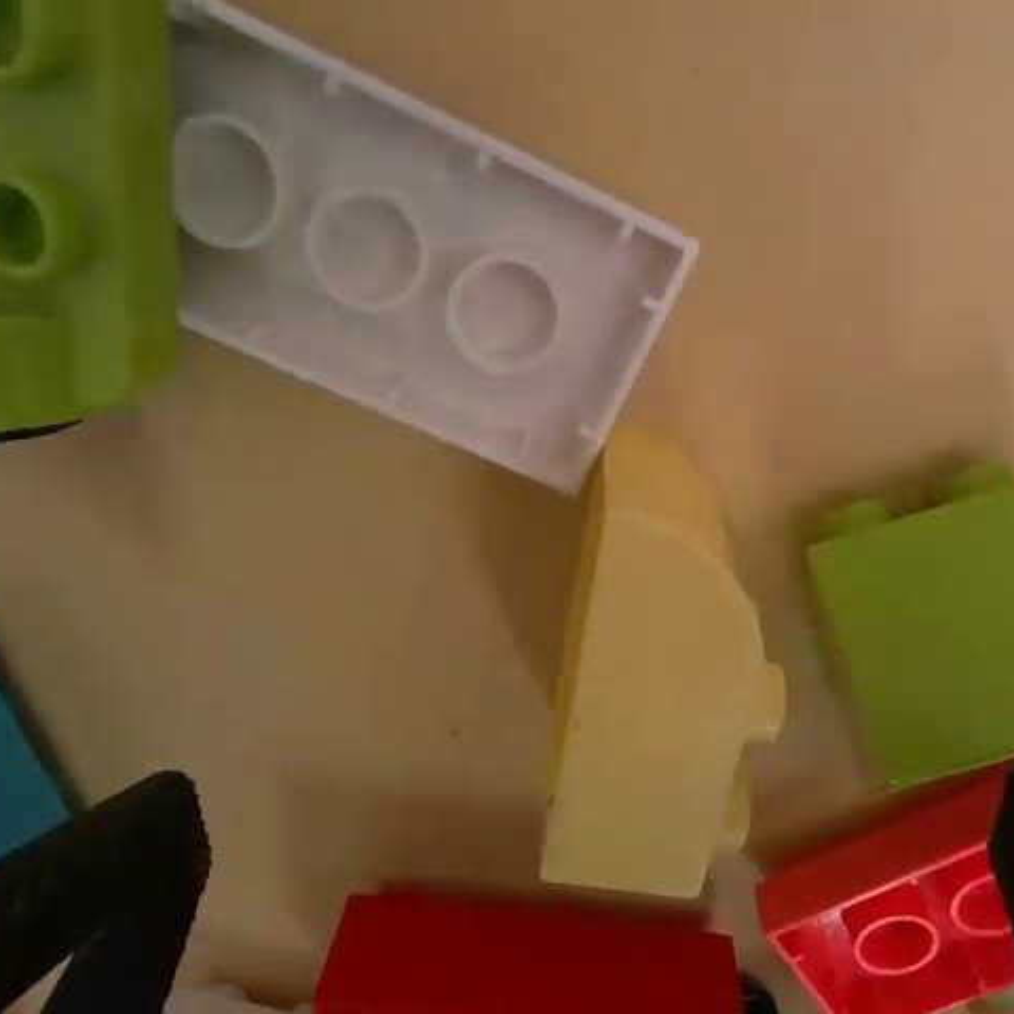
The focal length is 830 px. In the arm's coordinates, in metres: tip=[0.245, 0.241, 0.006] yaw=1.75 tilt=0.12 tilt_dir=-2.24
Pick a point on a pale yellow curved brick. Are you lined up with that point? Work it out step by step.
Pale yellow curved brick: pixel (647, 687)
Where the gripper would land: (603, 814)
Gap right in the image ≈ 0.004 m
Gap up in the image ≈ 0.018 m
Image right, in the arm's axes = (cos(yaw), sin(yaw)) = (cos(1.75), sin(1.75)) = (-0.178, 0.984)
Image up, in the arm's axes = (-sin(yaw), cos(yaw)) = (-0.984, -0.178)
Move = gap right * image right + gap up * image up = 0.004 * (-0.178, 0.984) + 0.018 * (-0.984, -0.178) = (-0.018, 0.001) m
New position = tip + move = (0.245, 0.241) + (-0.018, 0.001) = (0.227, 0.242) m
Length of the move = sqrt((-0.018)^2 + 0.001^2) = 0.018 m
Lined up (within 0.02 m)? 0.018 < 0.02, so yes
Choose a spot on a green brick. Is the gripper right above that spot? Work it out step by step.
Green brick: pixel (989, 622)
Where the gripper would land: (603, 814)
Gap right in the image ≈ 0.044 m
Gap up in the image ≈ 0.019 m
Image right, in the arm's axes = (cos(yaw), sin(yaw)) = (cos(1.75), sin(1.75)) = (-0.178, 0.984)
Image up, in the arm's axes = (-sin(yaw), cos(yaw)) = (-0.984, -0.178)
Move = gap right * image right + gap up * image up = 0.044 * (-0.178, 0.984) + 0.019 * (-0.984, -0.178) = (-0.027, 0.040) m
New position = tip + move = (0.245, 0.241) + (-0.027, 0.040) = (0.218, 0.281) m
Length of the move = sqrt((-0.027)^2 + 0.040^2) = 0.048 m
Lined up (within 0.02 m)? 0.048 >= 0.02, so no
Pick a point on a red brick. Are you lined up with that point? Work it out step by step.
Red brick: pixel (527, 955)
Where the gripper would land: (603, 814)
Gap right in the image ≈ -0.015 m
Gap up in the image ≈ -0.048 m
Image right, in the arm's axes = (cos(yaw), sin(yaw)) = (cos(1.75), sin(1.75)) = (-0.178, 0.984)
Image up, in the arm's axes = (-sin(yaw), cos(yaw)) = (-0.984, -0.178)
Move = gap right * image right + gap up * image up = -0.015 * (-0.178, 0.984) + (-0.048) * (-0.984, -0.178) = (0.050, -0.006) m
New position = tip + move = (0.245, 0.241) + (0.050, -0.006) = (0.295, 0.235) m
Length of the move = sqrt(0.050^2 + (-0.006)^2) = 0.050 m
Lined up (within 0.02 m)? 0.050 >= 0.02, so no
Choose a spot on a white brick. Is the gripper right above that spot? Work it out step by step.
White brick: pixel (402, 246)
Where the gripper would land: (603, 814)
Gap right in the image ≈ -0.023 m
Gap up in the image ≈ 0.061 m
Image right, in the arm's axes = (cos(yaw), sin(yaw)) = (cos(1.75), sin(1.75)) = (-0.178, 0.984)
Image up, in the arm's axes = (-sin(yaw), cos(yaw)) = (-0.984, -0.178)
Move = gap right * image right + gap up * image up = -0.023 * (-0.178, 0.984) + 0.061 * (-0.984, -0.178) = (-0.056, -0.033) m
New position = tip + move = (0.245, 0.241) + (-0.056, -0.033) = (0.189, 0.208) m
Length of the move = sqrt((-0.056)^2 + (-0.033)^2) = 0.065 m
Lined up (within 0.02 m)? 0.065 >= 0.02, so no
